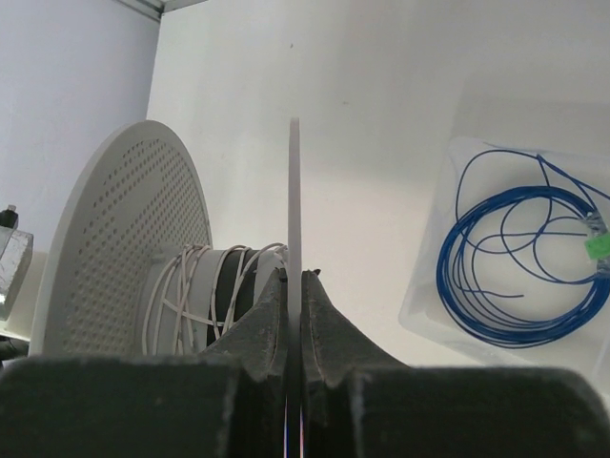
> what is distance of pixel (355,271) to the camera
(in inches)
18.2
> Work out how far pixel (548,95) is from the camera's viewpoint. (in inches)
13.8
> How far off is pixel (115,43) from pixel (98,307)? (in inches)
30.4
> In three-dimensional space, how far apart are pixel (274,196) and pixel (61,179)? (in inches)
17.2
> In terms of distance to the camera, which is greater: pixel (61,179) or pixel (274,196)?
pixel (61,179)
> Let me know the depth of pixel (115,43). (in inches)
29.6
